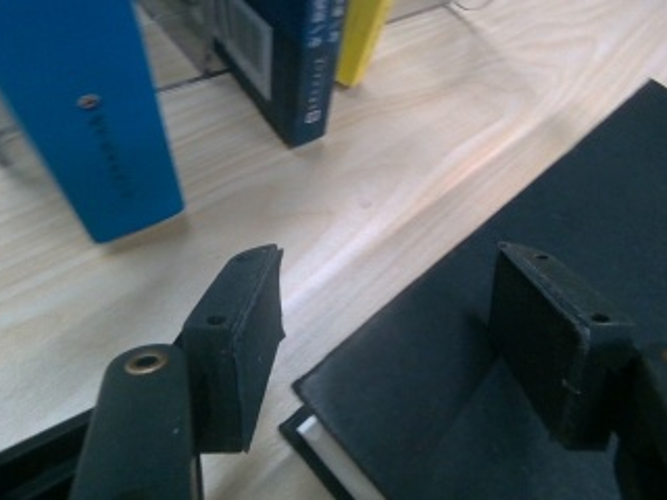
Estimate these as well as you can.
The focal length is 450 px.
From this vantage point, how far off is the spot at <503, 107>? 22.3 cm
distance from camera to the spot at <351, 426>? 8.3 cm
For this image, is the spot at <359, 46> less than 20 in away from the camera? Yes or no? yes
